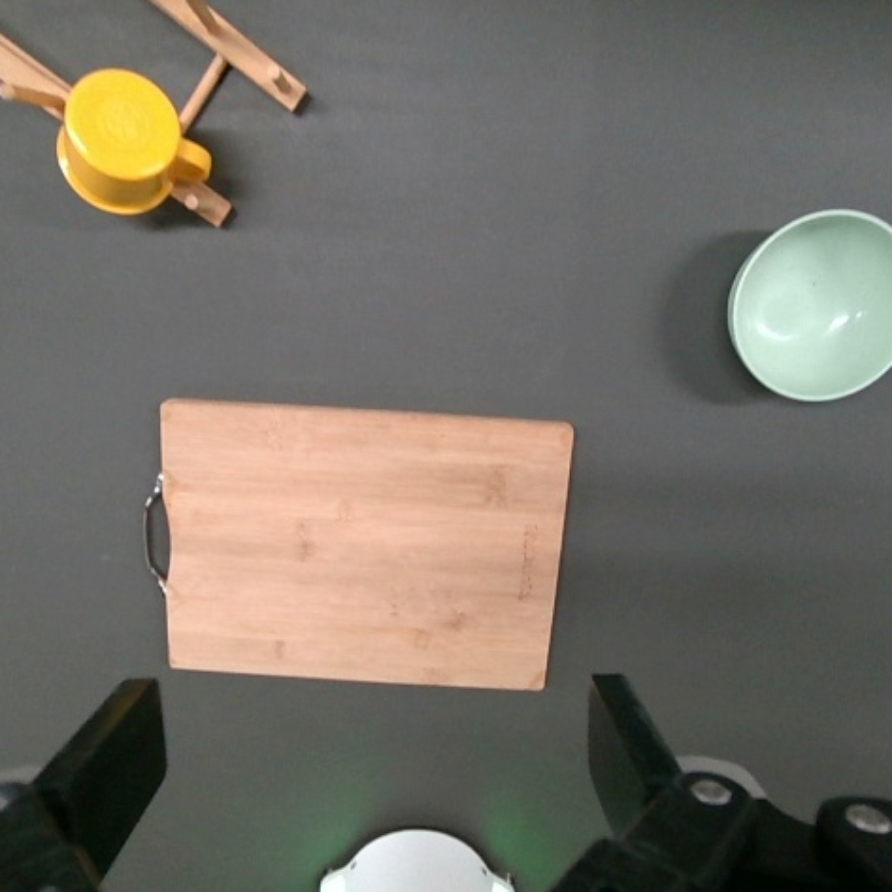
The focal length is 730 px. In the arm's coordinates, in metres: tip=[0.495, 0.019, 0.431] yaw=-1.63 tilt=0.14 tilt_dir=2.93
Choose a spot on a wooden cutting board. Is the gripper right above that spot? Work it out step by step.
Wooden cutting board: pixel (364, 542)
Going straight down, the gripper lands at: (423, 403)
Error right in the picture ≈ -0.050 m
Error up in the picture ≈ -0.116 m
Picture right, in the arm's axes = (cos(yaw), sin(yaw)) = (cos(-1.63), sin(-1.63)) = (-0.059, -0.998)
Picture up, in the arm's axes = (-sin(yaw), cos(yaw)) = (0.998, -0.059)
Move = error right × picture right + error up × picture up = -0.050 × (-0.059, -0.998) + (-0.116) × (0.998, -0.059) = (-0.113, 0.057) m
Target = tip + move = (0.495, 0.019) + (-0.113, 0.057) = (0.382, 0.076) m
Length of the move = √((-0.113)² + 0.057²) = 0.127 m
Lined up (within 0.02 m)? 0.127 ≥ 0.02, so no
